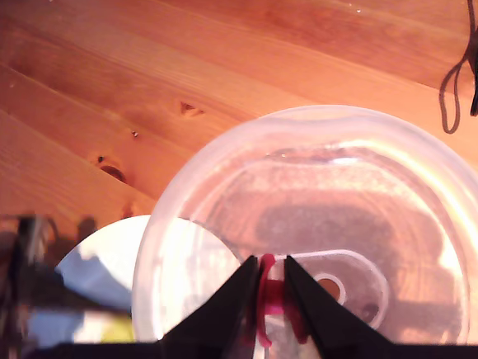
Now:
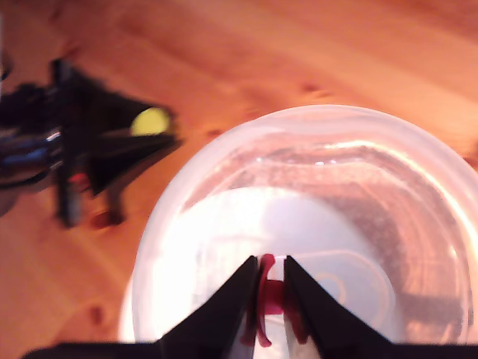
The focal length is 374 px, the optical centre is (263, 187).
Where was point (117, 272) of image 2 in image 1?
hidden
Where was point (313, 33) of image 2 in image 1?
[187, 56]
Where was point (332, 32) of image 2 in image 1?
[204, 54]
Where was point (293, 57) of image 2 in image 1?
[171, 80]
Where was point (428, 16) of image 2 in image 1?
[284, 32]
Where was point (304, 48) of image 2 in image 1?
[180, 71]
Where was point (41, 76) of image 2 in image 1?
out of view
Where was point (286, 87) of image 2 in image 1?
[166, 109]
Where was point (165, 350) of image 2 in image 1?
on the gripper
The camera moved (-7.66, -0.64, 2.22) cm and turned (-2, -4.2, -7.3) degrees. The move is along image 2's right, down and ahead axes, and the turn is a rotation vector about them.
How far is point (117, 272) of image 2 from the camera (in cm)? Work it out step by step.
Same point in image 1: hidden, so can't triangulate
Estimated depth ~ 32.9 cm
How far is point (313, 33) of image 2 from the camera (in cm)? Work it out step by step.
Same point in image 1: (187, 56)
Lens distortion: small
Corrected for the turn = (187, 56) rotated by (2, 4.2, 7.3) degrees = (232, 36)
Shift in x = 232 - 313 = -81 px
Pixels from centre = 232 - 263 = -31 px
Depth = (focal length * move right - pixels from centre * move ahead) / shift = (374 * (-7.66) - (-31) * 2.22) / (-81) = (-2864.84 - (-68.82)) / (-81) = -2796.02 / (-81) = 34.5 cm
